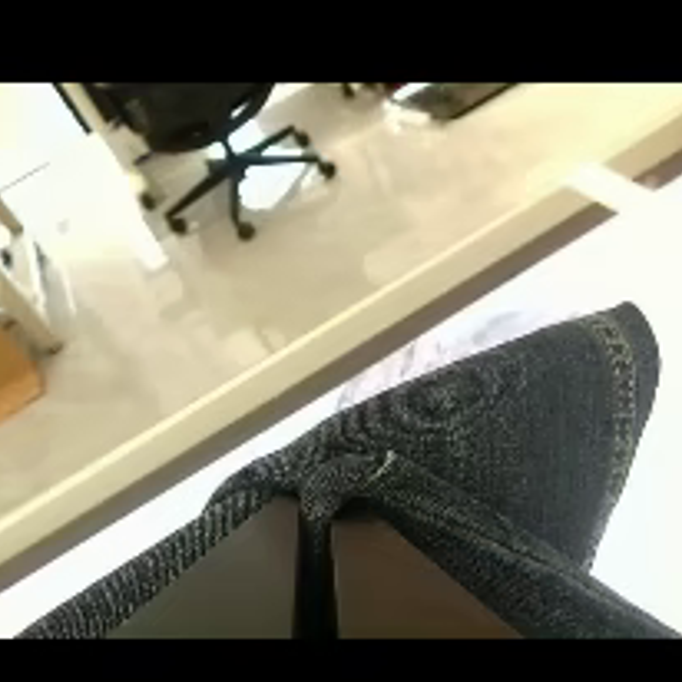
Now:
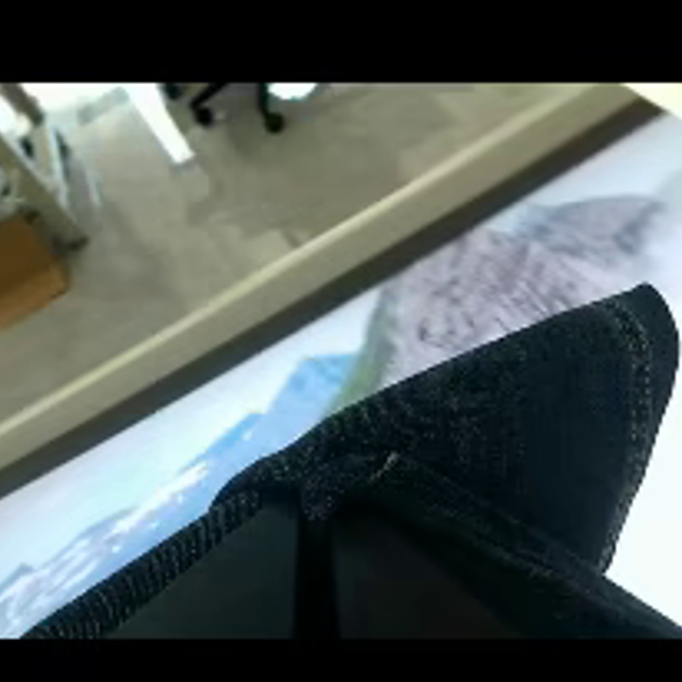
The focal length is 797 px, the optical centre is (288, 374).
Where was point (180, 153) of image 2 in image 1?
[154, 260]
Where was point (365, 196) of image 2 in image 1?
[333, 299]
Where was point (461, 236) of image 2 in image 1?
[413, 342]
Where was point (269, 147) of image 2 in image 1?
[241, 253]
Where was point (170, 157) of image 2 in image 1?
[144, 264]
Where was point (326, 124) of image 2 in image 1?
[293, 231]
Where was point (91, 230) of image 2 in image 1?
[67, 336]
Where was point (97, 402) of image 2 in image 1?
[76, 505]
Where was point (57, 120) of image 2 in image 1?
[36, 231]
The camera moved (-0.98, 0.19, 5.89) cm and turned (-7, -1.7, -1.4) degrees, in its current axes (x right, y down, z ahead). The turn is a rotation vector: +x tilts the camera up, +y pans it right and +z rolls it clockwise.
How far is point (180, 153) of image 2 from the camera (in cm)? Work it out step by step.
Same point in image 1: (154, 260)
Lens distortion: small
With the camera's turn undone = (154, 260) rotated by (7, 1.7, 1.4) degrees = (179, 156)
Shift in y = 156 - 153 = 3 px, too small to triangulate
Estimated depth ≈ 318.5 cm
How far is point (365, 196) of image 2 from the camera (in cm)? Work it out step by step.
Same point in image 1: (333, 299)
Lens distortion: small
With the camera's turn undone = (333, 299) rotated by (7, 1.7, 1.4) degrees = (361, 200)
Shift in x = 361 - 365 = -4 px, too small to triangulate
Estimated depth ≈ 250.7 cm
